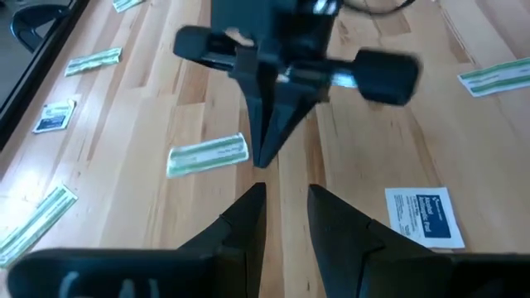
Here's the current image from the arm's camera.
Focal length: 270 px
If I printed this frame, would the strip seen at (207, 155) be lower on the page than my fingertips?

No

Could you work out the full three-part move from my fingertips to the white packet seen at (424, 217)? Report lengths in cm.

Right 12.2 centimeters / down 7.2 centimeters / forward 9.5 centimeters

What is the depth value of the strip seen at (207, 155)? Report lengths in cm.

29.4 centimeters

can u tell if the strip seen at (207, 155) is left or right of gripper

Left

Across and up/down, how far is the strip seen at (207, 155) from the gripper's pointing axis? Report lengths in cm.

Left 7.6 centimeters / down 4.8 centimeters

